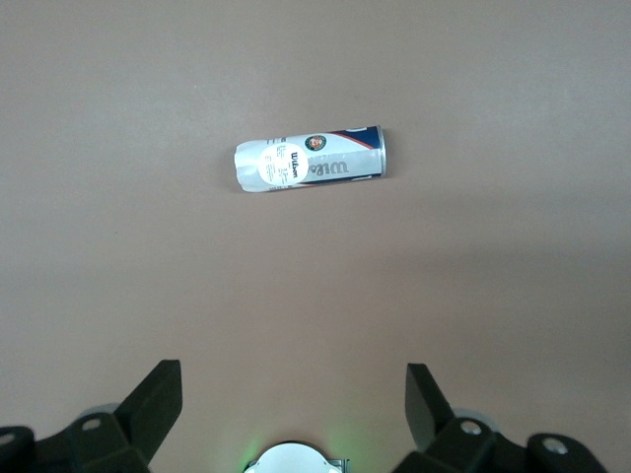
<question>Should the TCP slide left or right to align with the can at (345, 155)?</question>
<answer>Right.</answer>
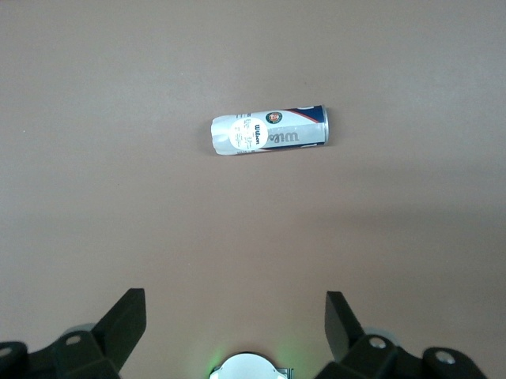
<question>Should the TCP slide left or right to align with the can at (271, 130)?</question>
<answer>Right.</answer>
